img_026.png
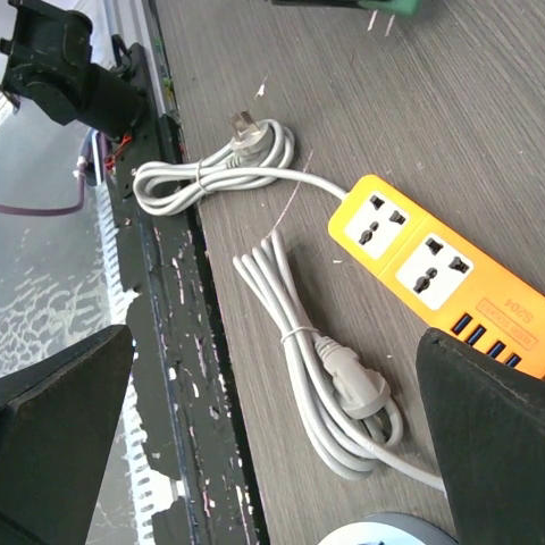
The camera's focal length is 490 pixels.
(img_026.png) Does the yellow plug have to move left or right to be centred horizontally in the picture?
left
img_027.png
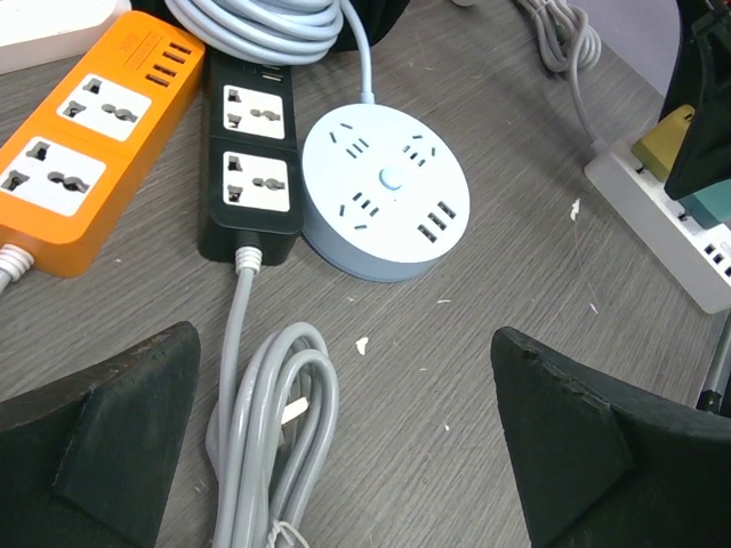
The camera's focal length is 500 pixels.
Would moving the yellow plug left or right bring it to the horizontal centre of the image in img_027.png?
left
